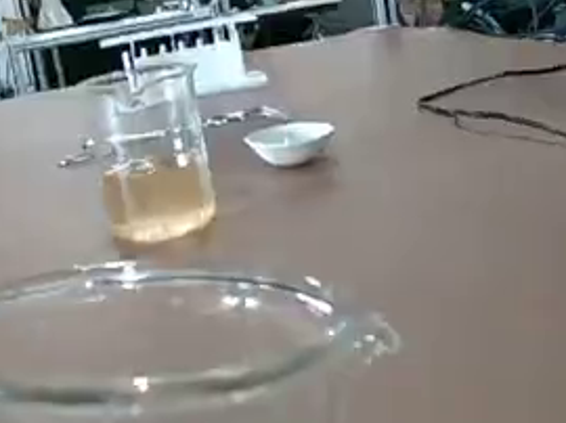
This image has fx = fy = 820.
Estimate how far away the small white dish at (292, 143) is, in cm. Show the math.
Real size ~ 6.3 cm
Edges: (246, 144), (328, 144)
Size in the image = 328 - 246 = 82 px
Depth = focal length * real size / size in the image = 820 * 6.3 / 82 = 63.0 cm
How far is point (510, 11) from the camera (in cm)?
128.3
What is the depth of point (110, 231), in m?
0.549
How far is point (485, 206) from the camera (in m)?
0.461
